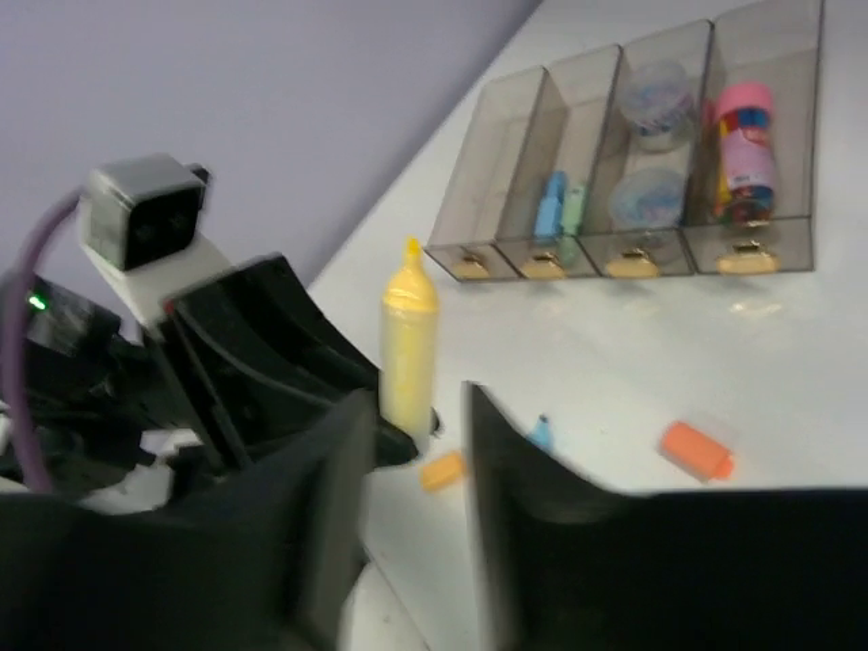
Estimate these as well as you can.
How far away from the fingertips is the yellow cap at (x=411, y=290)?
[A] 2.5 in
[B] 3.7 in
[A] 2.5 in
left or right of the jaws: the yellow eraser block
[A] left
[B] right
[B] right
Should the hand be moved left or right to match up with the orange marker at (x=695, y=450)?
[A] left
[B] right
[B] right
